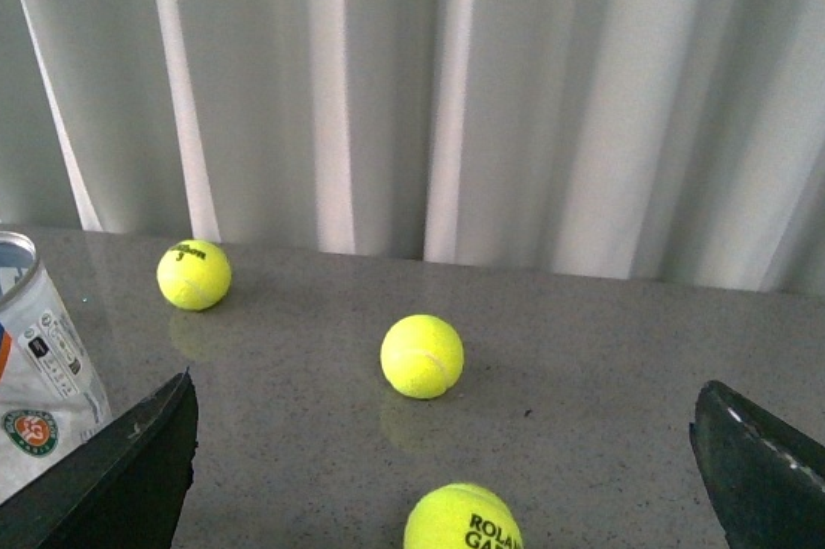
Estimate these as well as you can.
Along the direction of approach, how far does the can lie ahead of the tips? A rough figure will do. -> approx. 12 centimetres
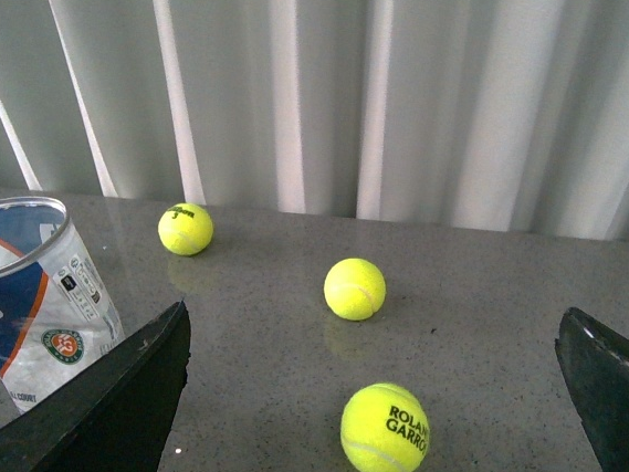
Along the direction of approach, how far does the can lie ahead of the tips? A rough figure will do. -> approx. 13 centimetres
